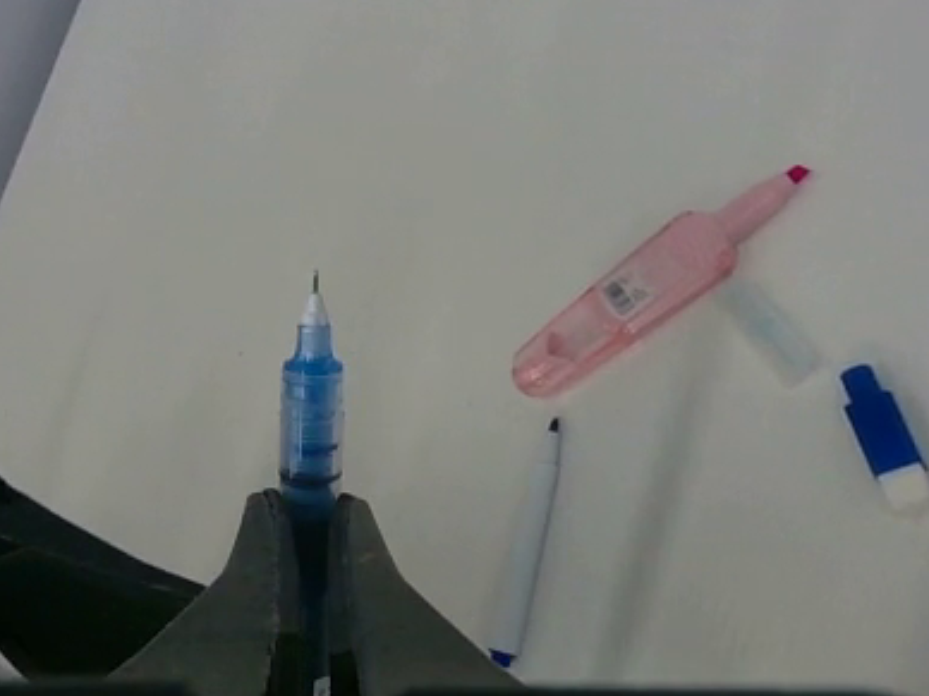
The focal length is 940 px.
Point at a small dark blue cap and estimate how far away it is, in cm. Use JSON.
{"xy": [875, 412], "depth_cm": 26.2}
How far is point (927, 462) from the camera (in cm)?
25.8
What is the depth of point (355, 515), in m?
0.133
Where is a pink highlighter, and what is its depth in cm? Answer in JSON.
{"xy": [693, 252], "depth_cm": 30.9}
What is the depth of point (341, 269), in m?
0.428
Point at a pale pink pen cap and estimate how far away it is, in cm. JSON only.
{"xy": [767, 197], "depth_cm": 30.2}
